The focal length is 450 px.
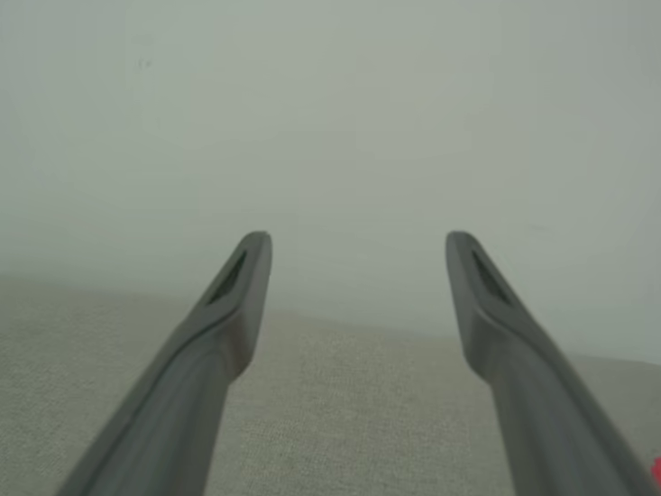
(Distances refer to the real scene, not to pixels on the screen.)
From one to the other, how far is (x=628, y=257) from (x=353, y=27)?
1.506 feet

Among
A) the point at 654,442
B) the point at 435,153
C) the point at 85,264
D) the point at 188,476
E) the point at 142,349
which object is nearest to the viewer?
the point at 188,476

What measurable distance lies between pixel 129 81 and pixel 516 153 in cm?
53.7

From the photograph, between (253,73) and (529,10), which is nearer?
(529,10)

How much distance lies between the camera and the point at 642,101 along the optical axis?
0.481 m

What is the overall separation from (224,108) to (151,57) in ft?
0.402

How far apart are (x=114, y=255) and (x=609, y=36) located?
0.764 m

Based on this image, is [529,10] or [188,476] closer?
[188,476]

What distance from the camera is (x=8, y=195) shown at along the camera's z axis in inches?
29.30

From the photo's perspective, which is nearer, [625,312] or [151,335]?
[151,335]

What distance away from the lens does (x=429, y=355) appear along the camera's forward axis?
0.419 meters

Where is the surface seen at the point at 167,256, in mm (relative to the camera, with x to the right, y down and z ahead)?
(-257, 12, 711)

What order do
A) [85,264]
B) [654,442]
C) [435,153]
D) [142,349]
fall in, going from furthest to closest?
[85,264] → [435,153] → [142,349] → [654,442]

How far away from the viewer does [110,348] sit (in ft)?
1.345

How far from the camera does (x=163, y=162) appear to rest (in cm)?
65.3

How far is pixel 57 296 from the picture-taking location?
1.687 ft

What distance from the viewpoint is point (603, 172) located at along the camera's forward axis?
0.520 m

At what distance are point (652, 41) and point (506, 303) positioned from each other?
554mm

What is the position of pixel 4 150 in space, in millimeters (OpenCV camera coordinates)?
(-522, -158, 712)

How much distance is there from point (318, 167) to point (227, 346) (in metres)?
0.535

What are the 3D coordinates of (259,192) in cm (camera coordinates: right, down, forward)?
(-10.2, -8.1, 63.4)

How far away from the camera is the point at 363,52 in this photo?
532 millimetres

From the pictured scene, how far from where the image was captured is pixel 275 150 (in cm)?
60.5
